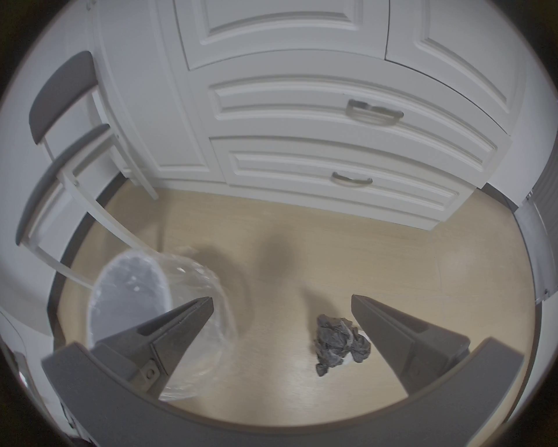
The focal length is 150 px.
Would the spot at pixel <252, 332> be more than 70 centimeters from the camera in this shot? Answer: No.
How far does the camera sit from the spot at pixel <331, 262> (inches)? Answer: 16.4 inches.
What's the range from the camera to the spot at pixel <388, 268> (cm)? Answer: 38.6 centimeters.
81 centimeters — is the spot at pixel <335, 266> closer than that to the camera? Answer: Yes.
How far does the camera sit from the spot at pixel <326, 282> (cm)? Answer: 38.3 centimeters.
